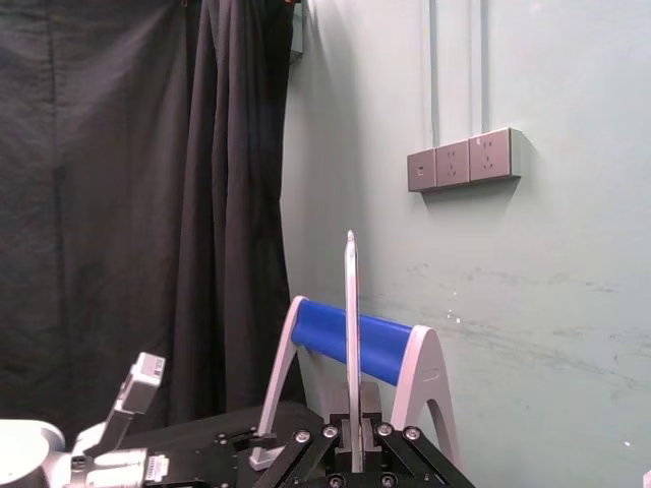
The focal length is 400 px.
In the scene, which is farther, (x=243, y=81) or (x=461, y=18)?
(x=243, y=81)

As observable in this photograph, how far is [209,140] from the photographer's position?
1.154 m

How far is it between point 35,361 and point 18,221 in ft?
1.334

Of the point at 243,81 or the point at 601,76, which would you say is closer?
the point at 601,76

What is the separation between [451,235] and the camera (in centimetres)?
87.4

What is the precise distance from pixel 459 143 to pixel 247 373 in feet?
2.400

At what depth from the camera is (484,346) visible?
2.648ft

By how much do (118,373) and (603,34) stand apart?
1.392 m

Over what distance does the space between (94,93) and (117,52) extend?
14.5cm

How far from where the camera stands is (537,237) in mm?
711

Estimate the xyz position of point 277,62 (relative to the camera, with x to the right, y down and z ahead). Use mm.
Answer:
(-164, -588, 1246)

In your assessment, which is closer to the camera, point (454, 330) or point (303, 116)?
point (454, 330)

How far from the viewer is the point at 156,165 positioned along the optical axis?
1212 mm

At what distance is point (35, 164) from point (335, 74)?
3.016 ft

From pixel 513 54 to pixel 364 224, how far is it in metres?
0.541

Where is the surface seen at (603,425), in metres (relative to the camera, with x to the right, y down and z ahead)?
(0.433, 0.277, 0.627)

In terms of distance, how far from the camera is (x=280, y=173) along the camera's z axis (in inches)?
48.02

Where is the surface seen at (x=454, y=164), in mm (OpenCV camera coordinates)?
(256, -178, 822)

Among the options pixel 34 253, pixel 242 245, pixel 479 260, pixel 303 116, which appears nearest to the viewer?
pixel 479 260

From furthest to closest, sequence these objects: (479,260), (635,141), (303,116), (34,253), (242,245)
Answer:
1. (303,116)
2. (34,253)
3. (242,245)
4. (479,260)
5. (635,141)

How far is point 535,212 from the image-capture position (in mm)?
714

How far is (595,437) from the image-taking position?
63.8 centimetres

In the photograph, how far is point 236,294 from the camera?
1.019m
